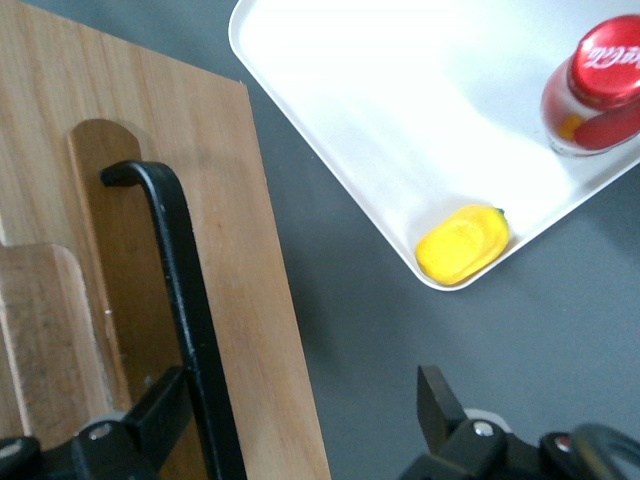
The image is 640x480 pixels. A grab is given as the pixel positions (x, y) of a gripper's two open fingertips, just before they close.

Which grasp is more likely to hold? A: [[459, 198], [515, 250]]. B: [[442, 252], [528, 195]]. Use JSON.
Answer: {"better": "A", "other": "finger_hits_object"}

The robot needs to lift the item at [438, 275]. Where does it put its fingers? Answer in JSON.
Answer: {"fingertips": [[414, 241], [518, 236]]}

